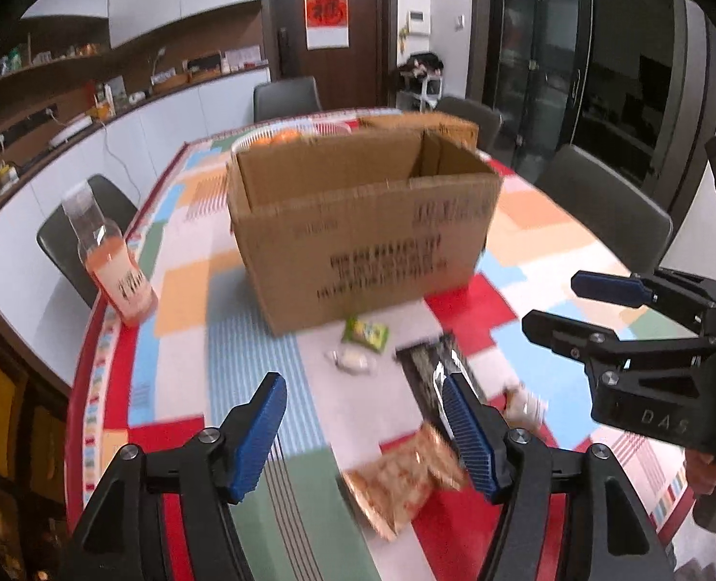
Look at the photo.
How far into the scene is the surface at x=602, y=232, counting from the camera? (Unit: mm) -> Maybe 485 millimeters.
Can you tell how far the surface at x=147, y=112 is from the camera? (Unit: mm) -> 1264 millimeters or so.
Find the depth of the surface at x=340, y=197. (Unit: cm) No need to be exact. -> About 20 centimeters from the camera.
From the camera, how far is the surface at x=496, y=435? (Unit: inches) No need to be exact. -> 3 inches, roughly.
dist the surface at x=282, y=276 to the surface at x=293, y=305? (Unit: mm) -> 37 millimeters
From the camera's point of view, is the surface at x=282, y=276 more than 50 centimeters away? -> No
